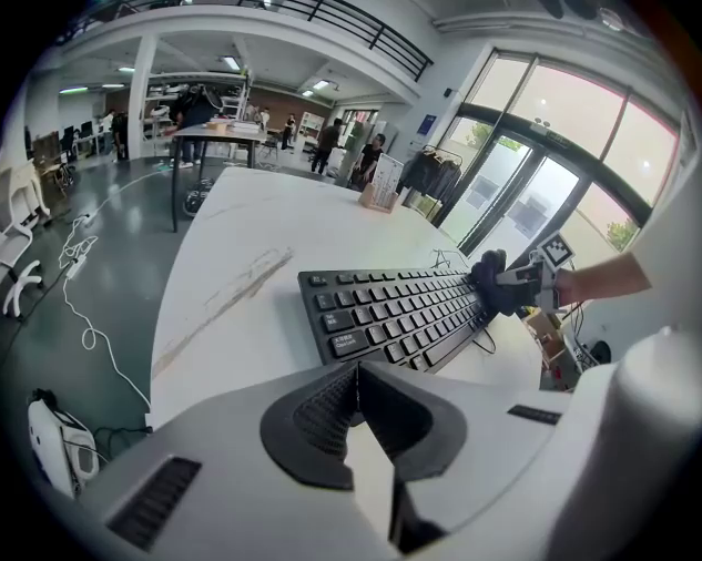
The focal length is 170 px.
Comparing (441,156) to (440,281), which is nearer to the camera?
(440,281)

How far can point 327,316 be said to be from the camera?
128 mm

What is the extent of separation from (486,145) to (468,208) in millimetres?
1177

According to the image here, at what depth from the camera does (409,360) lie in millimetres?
139

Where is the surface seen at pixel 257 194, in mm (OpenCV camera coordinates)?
(-170, -156, 263)

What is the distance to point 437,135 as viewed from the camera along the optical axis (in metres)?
2.390

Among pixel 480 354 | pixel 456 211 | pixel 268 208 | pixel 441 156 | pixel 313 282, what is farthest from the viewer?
pixel 456 211

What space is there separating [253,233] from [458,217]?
3264mm

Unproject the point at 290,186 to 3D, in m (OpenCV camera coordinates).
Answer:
(-0.139, -0.212, 0.338)

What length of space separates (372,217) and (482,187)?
304.2 cm

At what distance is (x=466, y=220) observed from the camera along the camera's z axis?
2.423m

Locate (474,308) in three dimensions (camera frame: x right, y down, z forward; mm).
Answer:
(207, 48, 243)

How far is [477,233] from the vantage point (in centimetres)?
225.1

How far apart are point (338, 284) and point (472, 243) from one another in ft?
9.891

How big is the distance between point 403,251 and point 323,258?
18.0cm

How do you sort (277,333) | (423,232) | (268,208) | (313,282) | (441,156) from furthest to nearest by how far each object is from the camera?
(441,156) → (423,232) → (268,208) → (313,282) → (277,333)

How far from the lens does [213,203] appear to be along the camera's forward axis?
20.0cm

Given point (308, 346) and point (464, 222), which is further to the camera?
point (464, 222)

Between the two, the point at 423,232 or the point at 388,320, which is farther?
the point at 423,232

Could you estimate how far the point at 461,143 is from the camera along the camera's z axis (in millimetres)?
2237

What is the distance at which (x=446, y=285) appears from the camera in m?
0.247

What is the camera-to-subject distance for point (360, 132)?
11.488 feet

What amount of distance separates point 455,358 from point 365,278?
0.486 feet
